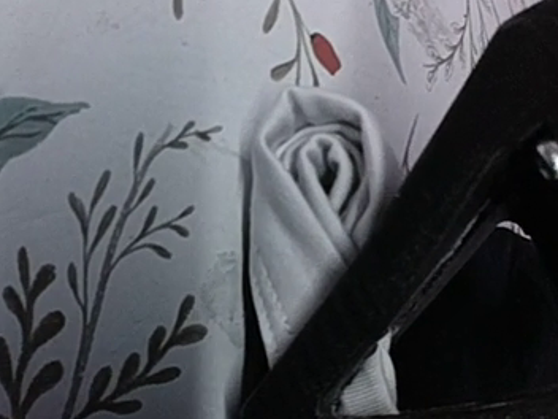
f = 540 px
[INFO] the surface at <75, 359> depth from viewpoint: 7.8 cm.
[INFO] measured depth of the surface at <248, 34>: 10.7 cm.
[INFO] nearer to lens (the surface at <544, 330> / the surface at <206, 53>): The surface at <206, 53>.
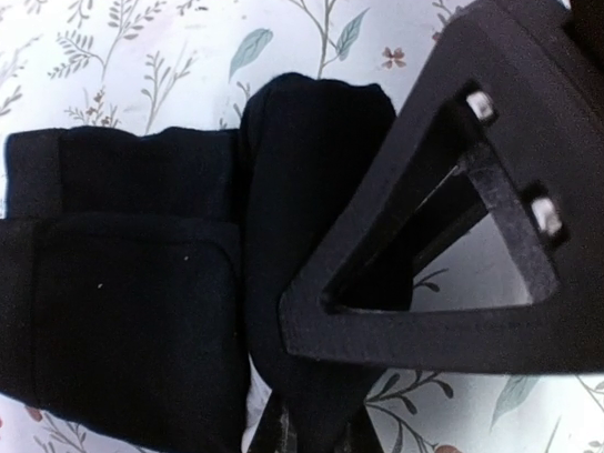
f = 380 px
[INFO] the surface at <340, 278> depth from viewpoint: 7.9 cm.
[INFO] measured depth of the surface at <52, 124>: 13.1 cm.
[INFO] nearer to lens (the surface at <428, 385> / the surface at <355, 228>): The surface at <355, 228>.
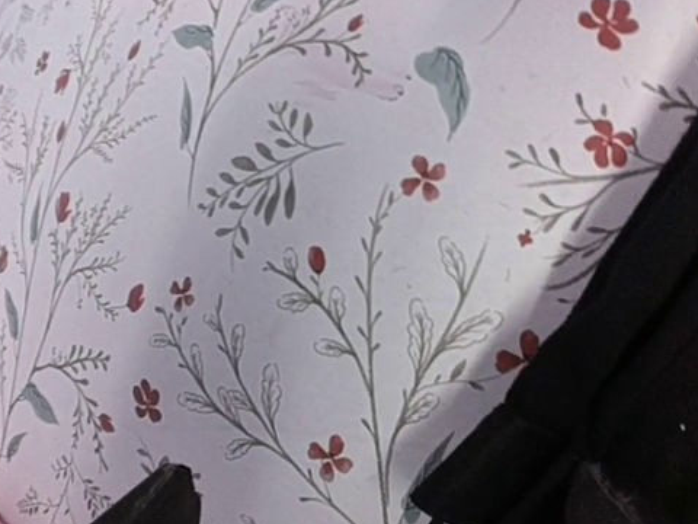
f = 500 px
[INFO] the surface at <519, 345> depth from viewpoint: 11.6 cm.
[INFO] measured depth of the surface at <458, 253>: 12.5 cm.
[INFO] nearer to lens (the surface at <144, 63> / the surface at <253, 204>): The surface at <253, 204>.
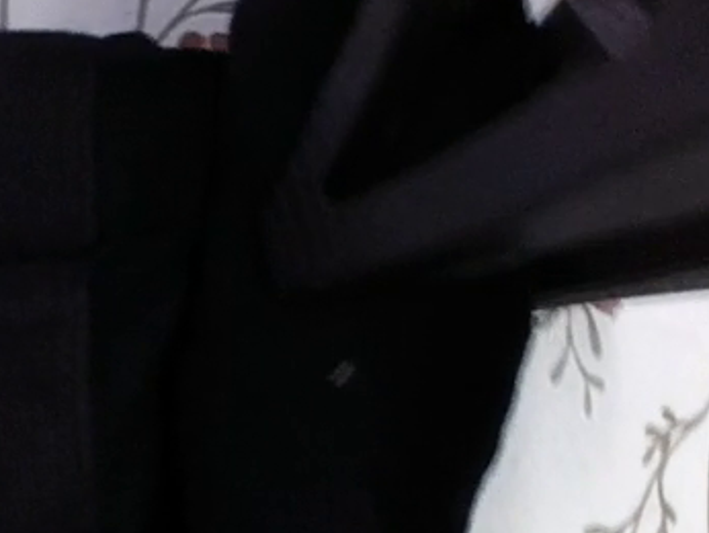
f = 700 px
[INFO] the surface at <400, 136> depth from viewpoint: 8.9 cm.
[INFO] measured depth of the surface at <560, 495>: 12.6 cm.
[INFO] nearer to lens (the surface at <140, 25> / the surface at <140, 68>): The surface at <140, 68>.
